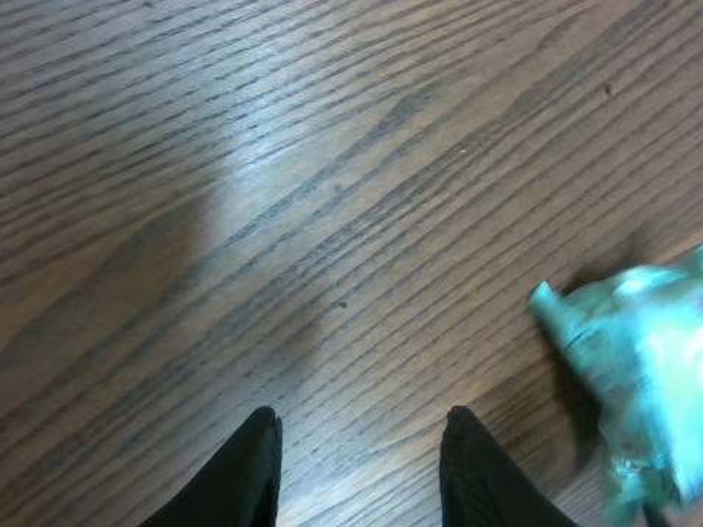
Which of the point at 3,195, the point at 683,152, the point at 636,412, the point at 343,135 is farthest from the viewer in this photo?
the point at 683,152

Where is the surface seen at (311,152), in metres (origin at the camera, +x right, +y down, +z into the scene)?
(-0.014, -0.038, 0.164)

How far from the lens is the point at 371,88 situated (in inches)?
6.56

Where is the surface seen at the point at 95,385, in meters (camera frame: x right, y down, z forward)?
(-0.084, 0.040, 0.155)

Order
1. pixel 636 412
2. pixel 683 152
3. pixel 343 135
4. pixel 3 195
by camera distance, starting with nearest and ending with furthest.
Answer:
1. pixel 3 195
2. pixel 343 135
3. pixel 636 412
4. pixel 683 152

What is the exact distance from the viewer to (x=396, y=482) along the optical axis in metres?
0.201

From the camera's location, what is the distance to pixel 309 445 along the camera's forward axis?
0.184 meters

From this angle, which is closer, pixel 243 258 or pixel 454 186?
pixel 243 258

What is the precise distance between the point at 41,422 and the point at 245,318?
0.072m

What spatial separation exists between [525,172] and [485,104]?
0.033 metres

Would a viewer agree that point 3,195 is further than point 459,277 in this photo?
No

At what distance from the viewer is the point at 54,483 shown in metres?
0.157

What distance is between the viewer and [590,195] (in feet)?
0.676

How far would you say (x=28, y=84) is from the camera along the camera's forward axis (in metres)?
0.135

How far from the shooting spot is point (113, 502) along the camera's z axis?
6.45 inches

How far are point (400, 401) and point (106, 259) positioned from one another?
0.121 m

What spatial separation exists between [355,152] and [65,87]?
91 millimetres

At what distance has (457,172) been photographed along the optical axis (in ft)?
0.602

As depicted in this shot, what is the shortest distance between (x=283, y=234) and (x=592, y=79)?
0.144 m

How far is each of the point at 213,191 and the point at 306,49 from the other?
0.185 feet

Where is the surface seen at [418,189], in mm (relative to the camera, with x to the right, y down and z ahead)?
(25, -28, 179)

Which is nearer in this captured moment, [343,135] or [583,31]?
[343,135]

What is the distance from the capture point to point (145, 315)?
15.6 centimetres
